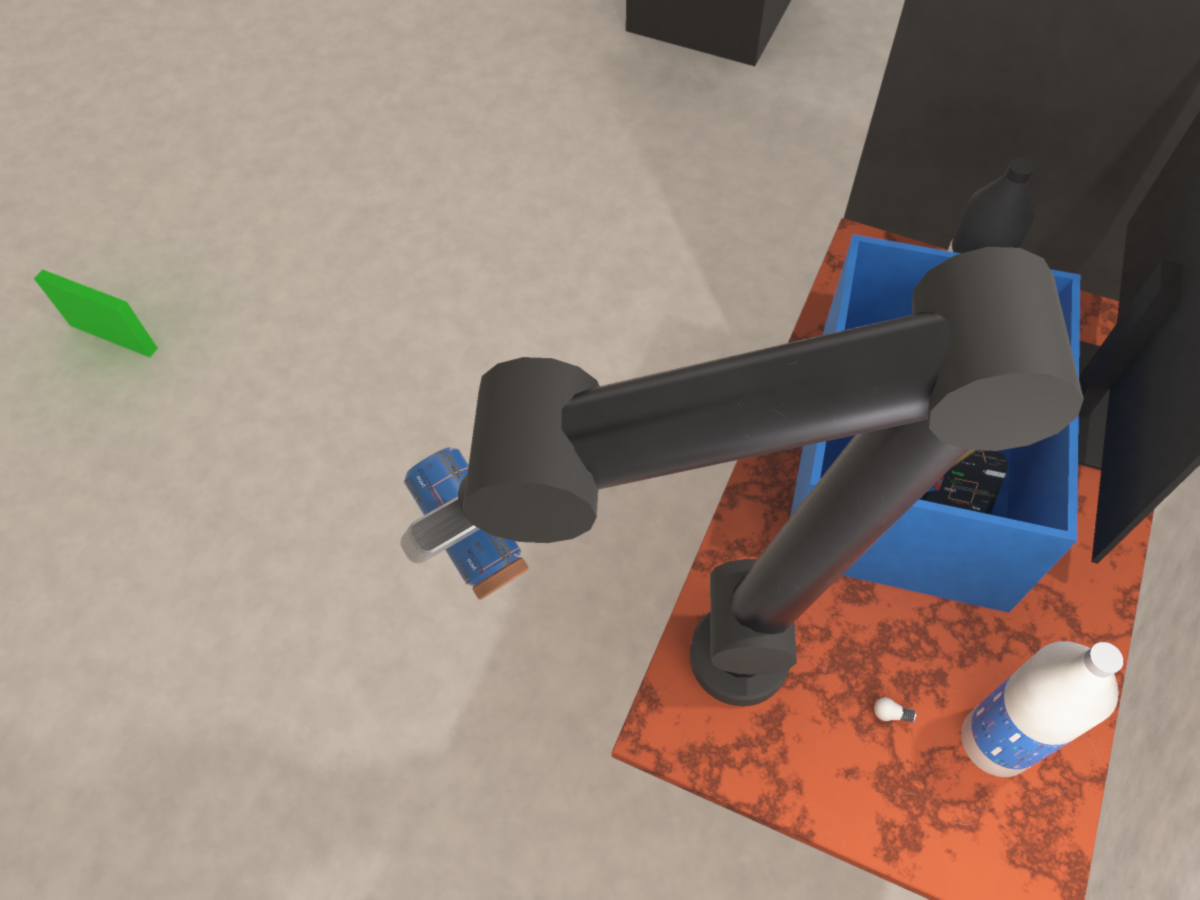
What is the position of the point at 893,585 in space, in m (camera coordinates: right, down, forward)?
(0.391, 0.181, 1.309)

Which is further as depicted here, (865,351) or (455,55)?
(455,55)

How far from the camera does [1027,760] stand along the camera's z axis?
111.3 cm

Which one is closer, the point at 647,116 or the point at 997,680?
the point at 997,680

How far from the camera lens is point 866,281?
1395 mm

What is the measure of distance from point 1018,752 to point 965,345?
2.141ft

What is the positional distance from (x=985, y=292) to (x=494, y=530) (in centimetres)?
38.3

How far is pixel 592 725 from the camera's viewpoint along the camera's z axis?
2.135 m

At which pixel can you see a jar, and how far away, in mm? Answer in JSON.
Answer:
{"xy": [478, 548], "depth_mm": 929}

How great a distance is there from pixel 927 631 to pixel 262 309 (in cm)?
209.3

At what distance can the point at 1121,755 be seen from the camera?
181.0cm

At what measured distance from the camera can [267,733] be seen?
2.136 metres

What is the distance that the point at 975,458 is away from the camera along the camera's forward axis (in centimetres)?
130.5

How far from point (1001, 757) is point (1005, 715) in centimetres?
8.7

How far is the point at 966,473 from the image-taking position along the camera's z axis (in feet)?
4.303

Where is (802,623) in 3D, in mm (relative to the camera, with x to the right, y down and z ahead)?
(266, 228, 1288)

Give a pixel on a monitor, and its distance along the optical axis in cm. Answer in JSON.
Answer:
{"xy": [1148, 358], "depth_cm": 125.6}

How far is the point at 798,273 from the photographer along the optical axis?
277.7cm
